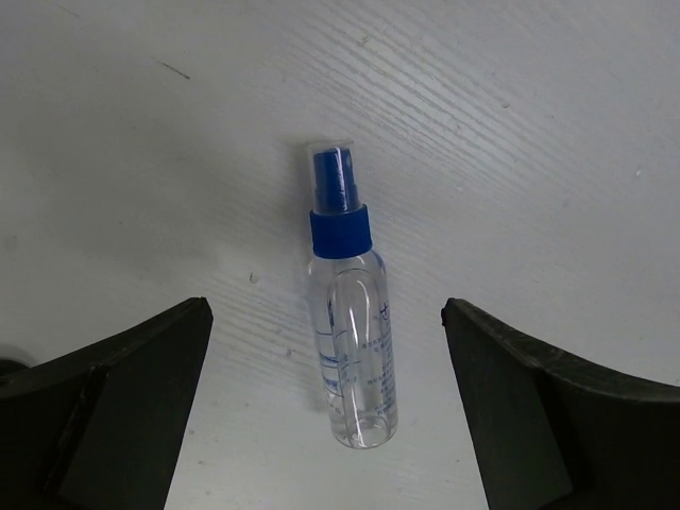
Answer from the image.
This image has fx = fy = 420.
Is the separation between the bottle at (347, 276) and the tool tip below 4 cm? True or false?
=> True.
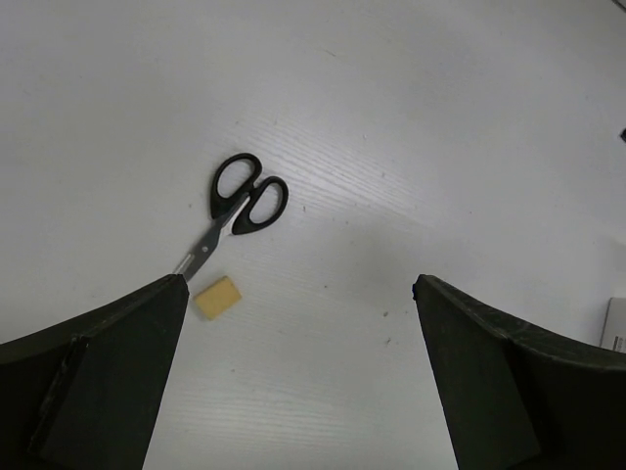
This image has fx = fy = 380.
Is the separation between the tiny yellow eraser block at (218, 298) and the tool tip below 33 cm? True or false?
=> True.
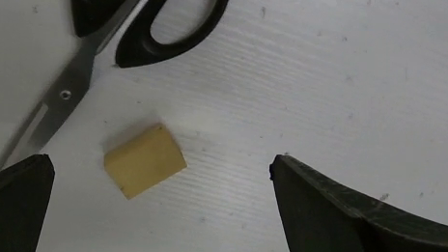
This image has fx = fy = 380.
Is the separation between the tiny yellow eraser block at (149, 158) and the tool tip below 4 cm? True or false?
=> True.
